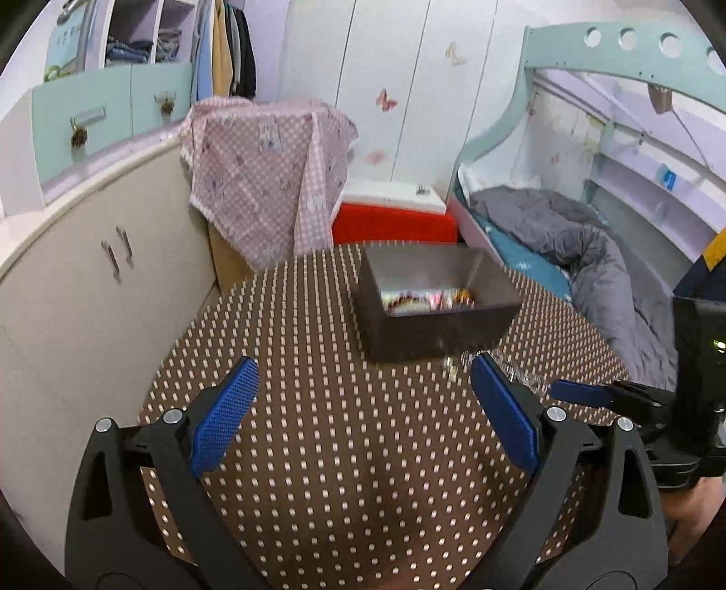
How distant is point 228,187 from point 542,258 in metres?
1.304

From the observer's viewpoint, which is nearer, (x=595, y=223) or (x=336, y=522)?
(x=336, y=522)

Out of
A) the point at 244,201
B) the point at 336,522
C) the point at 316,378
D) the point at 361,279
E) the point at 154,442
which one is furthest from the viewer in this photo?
the point at 244,201

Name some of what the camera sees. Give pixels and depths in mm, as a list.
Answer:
- dark grey box (436,313): 208 mm
- dotted brown tablecloth (344,453): 173 mm
- red-and-white cooler (394,213): 1395 mm
- pink checked cloth (268,176): 860 mm

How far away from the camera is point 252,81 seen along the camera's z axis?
106.0cm

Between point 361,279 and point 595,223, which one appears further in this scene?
point 595,223

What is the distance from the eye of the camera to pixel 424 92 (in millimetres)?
1288

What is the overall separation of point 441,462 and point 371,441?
56mm

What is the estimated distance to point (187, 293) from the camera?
91.7 centimetres

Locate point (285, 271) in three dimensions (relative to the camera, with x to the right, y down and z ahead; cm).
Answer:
(-9.3, -1.1, 32.5)

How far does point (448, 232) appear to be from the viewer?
147.3 cm

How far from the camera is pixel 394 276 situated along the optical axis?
298mm

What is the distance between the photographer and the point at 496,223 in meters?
1.224

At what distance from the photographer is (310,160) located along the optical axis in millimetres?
820

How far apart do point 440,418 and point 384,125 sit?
1566 mm

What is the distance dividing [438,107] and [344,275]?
148.0 centimetres

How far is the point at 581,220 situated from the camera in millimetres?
1202

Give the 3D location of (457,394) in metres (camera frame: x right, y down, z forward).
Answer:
(0.082, 0.100, 0.225)
